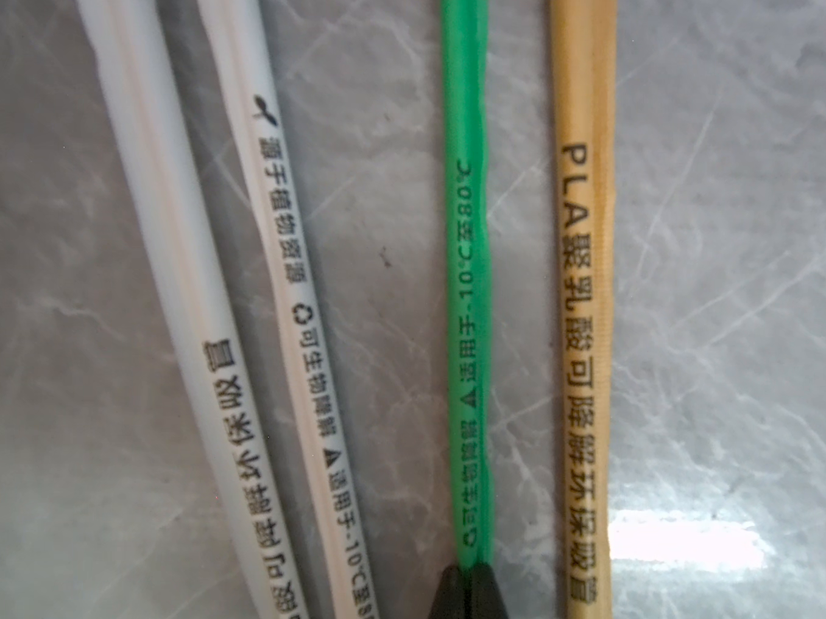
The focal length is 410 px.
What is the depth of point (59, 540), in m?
0.10
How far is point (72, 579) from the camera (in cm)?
10.0
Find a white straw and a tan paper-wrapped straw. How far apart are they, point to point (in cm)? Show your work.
White straw: at (123, 28), depth ≈ 7.6 cm
Tan paper-wrapped straw: at (598, 109), depth ≈ 8.1 cm
Gap in the image plane ≈ 9.0 cm
Depth gap = 8.1 - 7.6 = 0.5 cm
Straight-line distance = sqrt(gap in the image plane^2 + depth gap^2) = sqrt(9.0^2 + 0.5^2) = 9.0 cm
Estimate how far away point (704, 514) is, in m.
0.09
